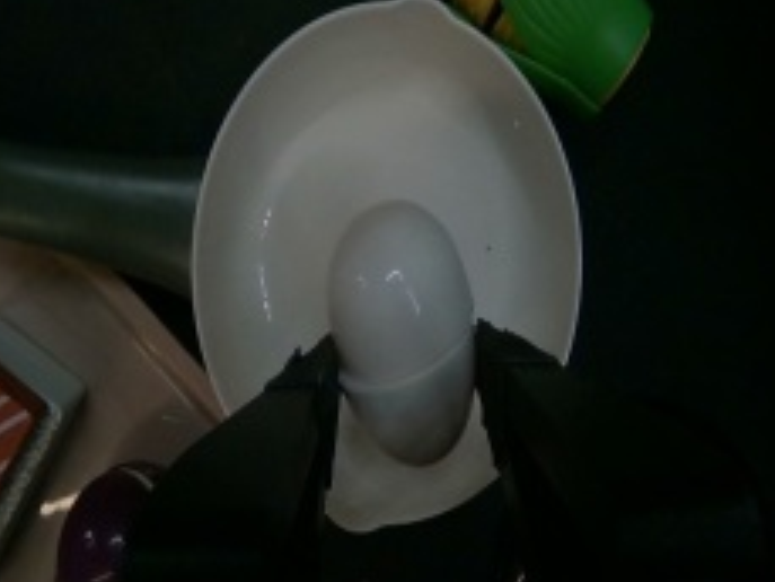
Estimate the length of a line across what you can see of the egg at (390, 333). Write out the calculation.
Physical span ≈ 3.3 cm
Edge pixels: (333, 333), (472, 333)
Apparent span = 472 - 333 = 139 px
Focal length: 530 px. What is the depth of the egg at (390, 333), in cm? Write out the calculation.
Depth = focal length * physical span / apparent span = 530 * 3.3 / 139 = 12.6 cm
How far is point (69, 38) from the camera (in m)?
0.160
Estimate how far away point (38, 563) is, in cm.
17.4
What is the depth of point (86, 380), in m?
0.170
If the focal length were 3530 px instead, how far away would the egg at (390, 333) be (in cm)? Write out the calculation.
Depth = focal length * physical span / apparent span = 3530 * 3.3 / 139 = 83.8 cm
